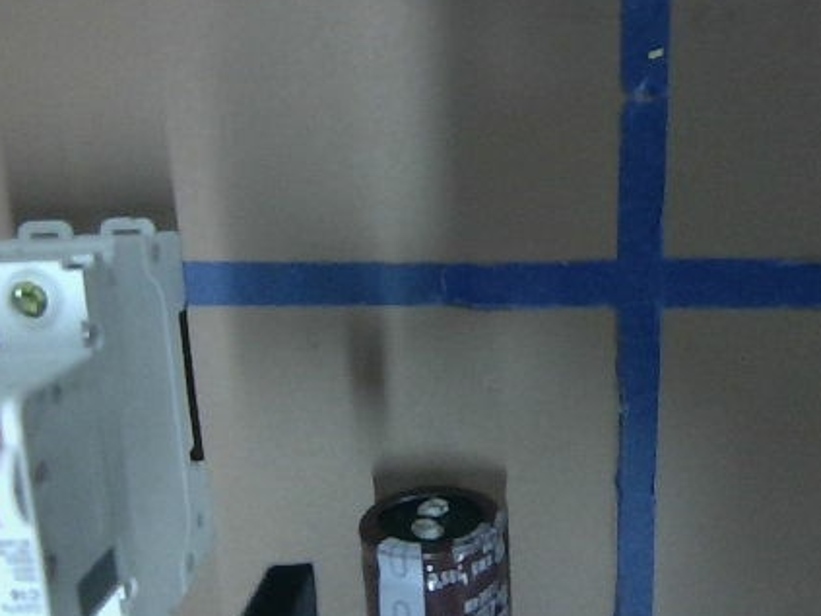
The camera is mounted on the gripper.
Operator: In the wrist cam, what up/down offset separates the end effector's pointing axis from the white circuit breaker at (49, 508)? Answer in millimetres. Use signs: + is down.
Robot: -19
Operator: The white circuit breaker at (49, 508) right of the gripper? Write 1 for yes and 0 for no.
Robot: 0
